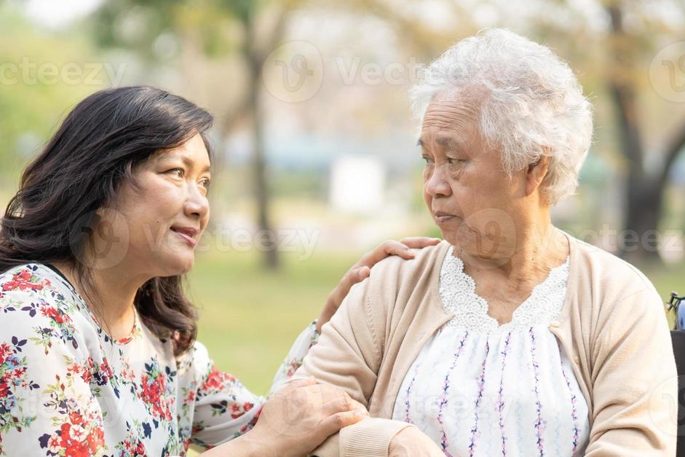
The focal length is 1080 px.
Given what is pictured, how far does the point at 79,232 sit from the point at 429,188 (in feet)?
2.55

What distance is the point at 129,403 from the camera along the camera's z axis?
2363 millimetres

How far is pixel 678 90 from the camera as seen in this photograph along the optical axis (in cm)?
1448

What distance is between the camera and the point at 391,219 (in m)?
41.7

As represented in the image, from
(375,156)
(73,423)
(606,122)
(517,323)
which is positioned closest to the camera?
(73,423)

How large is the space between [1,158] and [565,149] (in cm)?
3143

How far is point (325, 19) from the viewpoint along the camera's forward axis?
2058cm

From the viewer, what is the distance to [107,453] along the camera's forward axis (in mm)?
2223

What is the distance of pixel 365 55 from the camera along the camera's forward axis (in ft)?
82.8

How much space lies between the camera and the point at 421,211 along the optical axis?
19.8m

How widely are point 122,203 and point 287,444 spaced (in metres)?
0.63

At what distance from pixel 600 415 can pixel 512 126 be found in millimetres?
649

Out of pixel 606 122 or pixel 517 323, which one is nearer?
pixel 517 323

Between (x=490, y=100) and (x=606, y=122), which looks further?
(x=606, y=122)

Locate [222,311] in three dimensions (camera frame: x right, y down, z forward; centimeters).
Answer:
(-143, 99, 1280)

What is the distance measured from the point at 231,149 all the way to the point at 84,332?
98.9 feet

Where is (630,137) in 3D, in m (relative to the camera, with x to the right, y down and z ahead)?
(5.18, -1.63, 19.45)

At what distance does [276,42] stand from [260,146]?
1955mm

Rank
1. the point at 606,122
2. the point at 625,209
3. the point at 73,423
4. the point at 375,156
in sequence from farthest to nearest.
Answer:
the point at 375,156 → the point at 606,122 → the point at 625,209 → the point at 73,423

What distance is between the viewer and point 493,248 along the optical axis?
2.49 metres

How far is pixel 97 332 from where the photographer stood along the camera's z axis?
7.56 ft

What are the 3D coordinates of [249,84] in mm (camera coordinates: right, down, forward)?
(-1726, -2654, 20076)

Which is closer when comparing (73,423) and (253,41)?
(73,423)
